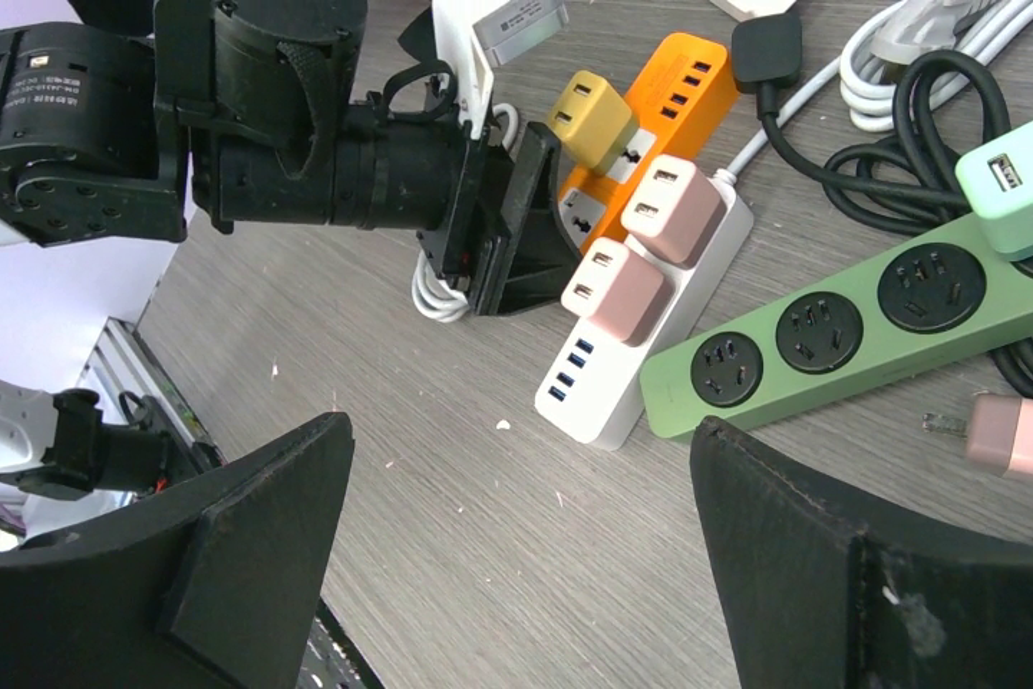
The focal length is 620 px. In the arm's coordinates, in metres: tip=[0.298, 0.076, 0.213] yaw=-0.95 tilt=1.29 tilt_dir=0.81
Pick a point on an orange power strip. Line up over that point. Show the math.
Orange power strip: at (682, 94)
Where the gripper would land: (741, 508)
Error right in the image ≈ 0.006 m (measured in the arm's xy plane; from this camera angle, the point appears left of the landing spot)
Error up in the image ≈ 0.228 m
Image right, in the arm's axes = (cos(yaw), sin(yaw)) = (cos(-0.95), sin(-0.95)) = (0.582, -0.813)
Image up, in the arm's axes = (-sin(yaw), cos(yaw)) = (0.813, 0.582)
Move = error right · image right + error up · image up = 0.006 · (0.582, -0.813) + 0.228 · (0.813, 0.582) = (0.189, 0.128) m
Target = tip + move = (0.298, 0.076) + (0.189, 0.128) = (0.487, 0.204) m
Length of the move = √(0.189² + 0.128²) = 0.228 m
Lined up to begin with (within 0.02 m)? 0.228 ≥ 0.02, so no
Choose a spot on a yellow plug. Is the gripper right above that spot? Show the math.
Yellow plug: at (593, 122)
Where the gripper would land: (741, 508)
Error right in the image ≈ -0.037 m
Error up in the image ≈ 0.203 m
Image right, in the arm's axes = (cos(yaw), sin(yaw)) = (cos(-0.95), sin(-0.95)) = (0.582, -0.813)
Image up, in the arm's axes = (-sin(yaw), cos(yaw)) = (0.813, 0.582)
Move = error right · image right + error up · image up = -0.037 · (0.582, -0.813) + 0.203 · (0.813, 0.582) = (0.144, 0.148) m
Target = tip + move = (0.298, 0.076) + (0.144, 0.148) = (0.442, 0.224) m
Length of the move = √(0.144² + 0.148²) = 0.206 m
Lined up (within 0.02 m)? 0.206 ≥ 0.02, so no
